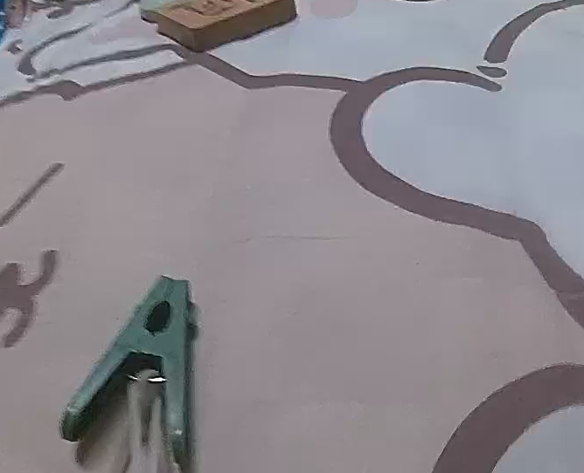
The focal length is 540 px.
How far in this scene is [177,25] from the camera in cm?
28.1

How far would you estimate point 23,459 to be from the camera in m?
0.12

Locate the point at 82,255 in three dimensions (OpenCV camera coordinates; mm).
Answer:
(-68, 3, 168)

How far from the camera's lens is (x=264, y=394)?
0.12 meters

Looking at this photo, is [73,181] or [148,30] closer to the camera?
[73,181]

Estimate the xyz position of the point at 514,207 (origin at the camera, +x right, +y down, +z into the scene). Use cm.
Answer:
(6.8, -1.1, 15.9)

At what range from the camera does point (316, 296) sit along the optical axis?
0.465 ft

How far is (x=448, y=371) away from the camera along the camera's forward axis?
0.395 feet

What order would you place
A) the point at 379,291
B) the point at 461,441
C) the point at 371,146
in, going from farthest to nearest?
the point at 371,146
the point at 379,291
the point at 461,441

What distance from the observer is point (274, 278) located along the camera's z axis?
0.485 ft

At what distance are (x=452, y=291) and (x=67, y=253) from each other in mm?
122

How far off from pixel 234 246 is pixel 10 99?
0.21m

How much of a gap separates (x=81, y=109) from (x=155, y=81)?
0.124 ft

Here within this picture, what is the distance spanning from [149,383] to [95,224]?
0.238 feet

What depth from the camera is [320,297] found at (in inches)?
5.55

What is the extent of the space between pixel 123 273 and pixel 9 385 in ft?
0.16

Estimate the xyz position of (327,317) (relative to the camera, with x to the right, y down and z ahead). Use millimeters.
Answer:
(9, 21, 136)

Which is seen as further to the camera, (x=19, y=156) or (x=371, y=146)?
(x=19, y=156)

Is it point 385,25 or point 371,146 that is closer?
point 371,146

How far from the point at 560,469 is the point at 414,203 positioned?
0.09m

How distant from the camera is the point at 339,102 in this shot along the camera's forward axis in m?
0.21

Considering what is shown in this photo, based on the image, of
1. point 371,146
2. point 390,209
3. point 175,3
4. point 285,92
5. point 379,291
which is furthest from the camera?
point 175,3

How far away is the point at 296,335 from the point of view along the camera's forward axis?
0.436 ft
